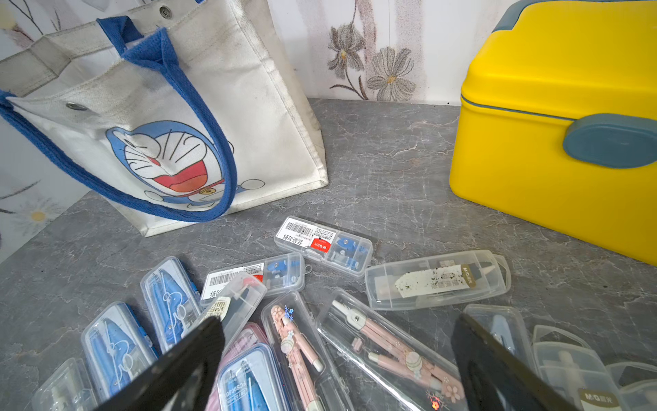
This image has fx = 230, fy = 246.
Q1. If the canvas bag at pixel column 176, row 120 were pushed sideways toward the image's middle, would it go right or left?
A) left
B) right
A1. B)

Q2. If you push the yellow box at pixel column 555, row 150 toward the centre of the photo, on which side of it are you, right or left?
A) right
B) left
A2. A)

